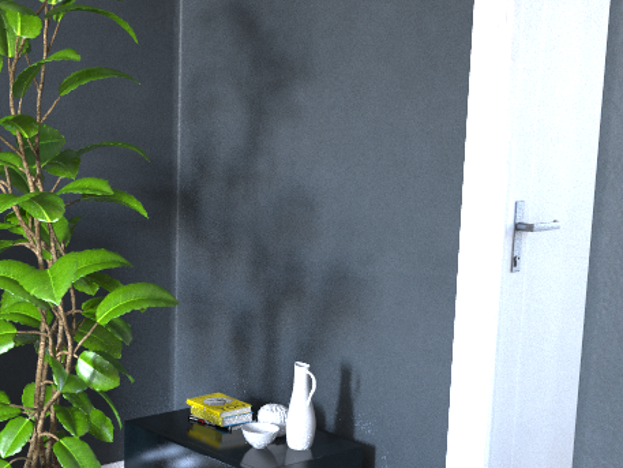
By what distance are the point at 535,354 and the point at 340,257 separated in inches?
26.4

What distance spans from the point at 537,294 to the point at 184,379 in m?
1.45

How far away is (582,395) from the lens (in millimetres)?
1941

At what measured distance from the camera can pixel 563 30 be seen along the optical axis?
145 inches

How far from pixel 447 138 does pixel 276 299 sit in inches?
36.1

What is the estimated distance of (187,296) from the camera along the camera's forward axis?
451 centimetres

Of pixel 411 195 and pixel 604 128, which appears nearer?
pixel 604 128

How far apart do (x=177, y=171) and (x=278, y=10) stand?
2.53ft

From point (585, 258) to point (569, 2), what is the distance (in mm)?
797

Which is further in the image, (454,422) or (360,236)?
(360,236)

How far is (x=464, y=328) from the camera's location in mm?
3525

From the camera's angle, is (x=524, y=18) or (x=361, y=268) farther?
(x=361, y=268)

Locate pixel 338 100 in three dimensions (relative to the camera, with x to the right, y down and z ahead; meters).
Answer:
(0.08, -0.42, 3.87)

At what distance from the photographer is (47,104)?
13.4 feet

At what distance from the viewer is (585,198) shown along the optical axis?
3882 mm

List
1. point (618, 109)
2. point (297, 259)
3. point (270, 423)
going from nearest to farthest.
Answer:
point (618, 109) → point (270, 423) → point (297, 259)

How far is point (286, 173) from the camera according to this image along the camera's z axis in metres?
4.07

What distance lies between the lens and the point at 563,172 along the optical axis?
3.79 m

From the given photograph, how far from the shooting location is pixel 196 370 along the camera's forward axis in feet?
14.8

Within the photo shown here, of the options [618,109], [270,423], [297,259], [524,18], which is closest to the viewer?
[618,109]

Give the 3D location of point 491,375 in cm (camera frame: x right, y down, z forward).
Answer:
(51, 41, 352)

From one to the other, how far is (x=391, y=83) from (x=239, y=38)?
723mm

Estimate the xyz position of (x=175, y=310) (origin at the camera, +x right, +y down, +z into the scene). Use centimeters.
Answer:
(-52, 29, 456)
